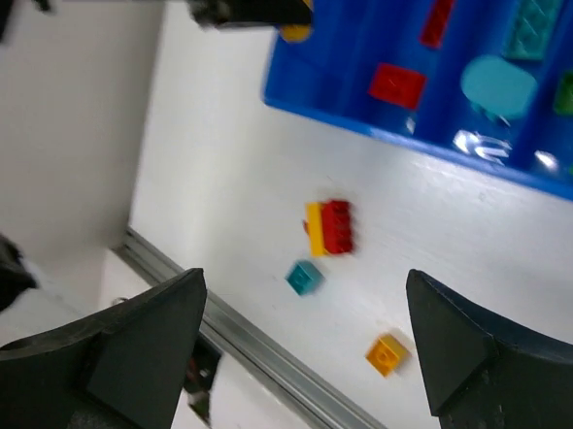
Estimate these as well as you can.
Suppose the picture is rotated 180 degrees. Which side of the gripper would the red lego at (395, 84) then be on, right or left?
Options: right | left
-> left
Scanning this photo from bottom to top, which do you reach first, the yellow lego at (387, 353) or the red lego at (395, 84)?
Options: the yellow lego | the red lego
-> the yellow lego
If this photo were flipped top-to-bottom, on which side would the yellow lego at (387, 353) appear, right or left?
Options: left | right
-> right
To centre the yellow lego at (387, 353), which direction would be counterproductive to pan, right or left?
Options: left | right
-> left
